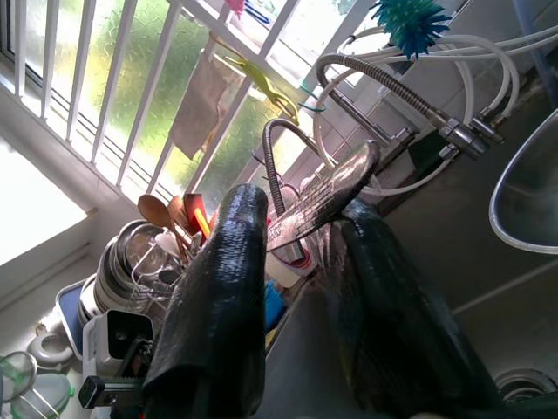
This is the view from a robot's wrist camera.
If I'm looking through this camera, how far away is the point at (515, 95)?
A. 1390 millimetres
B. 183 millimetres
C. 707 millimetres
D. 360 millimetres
D. 360 millimetres
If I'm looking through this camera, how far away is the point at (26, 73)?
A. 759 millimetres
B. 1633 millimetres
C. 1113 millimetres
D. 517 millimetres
C. 1113 millimetres
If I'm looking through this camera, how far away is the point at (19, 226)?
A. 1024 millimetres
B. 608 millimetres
A. 1024 millimetres
